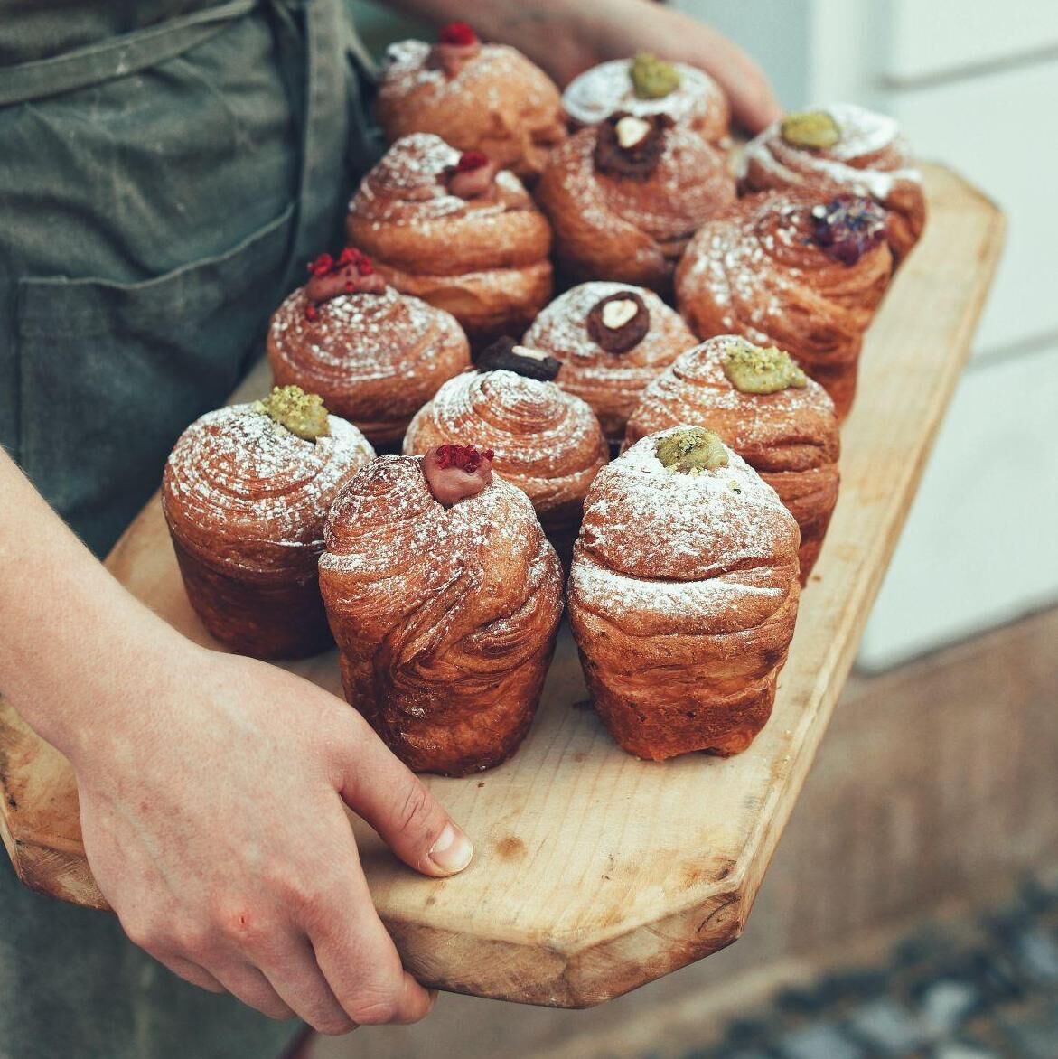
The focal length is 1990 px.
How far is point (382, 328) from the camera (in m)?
0.747
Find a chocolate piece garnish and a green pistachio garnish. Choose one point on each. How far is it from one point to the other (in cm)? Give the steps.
Chocolate piece garnish: pixel (517, 360), depth ~ 72.6 cm
Green pistachio garnish: pixel (762, 370), depth ~ 70.7 cm
Difference across the image ~ 8.7 cm
Depth difference = 72.6 - 70.7 = 1.9 cm
Straight-line distance = sqrt(difference across the image**2 + depth difference**2) = sqrt(8.7**2 + 1.9**2) = 8.9 cm
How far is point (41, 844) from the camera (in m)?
0.642
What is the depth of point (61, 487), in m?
0.796
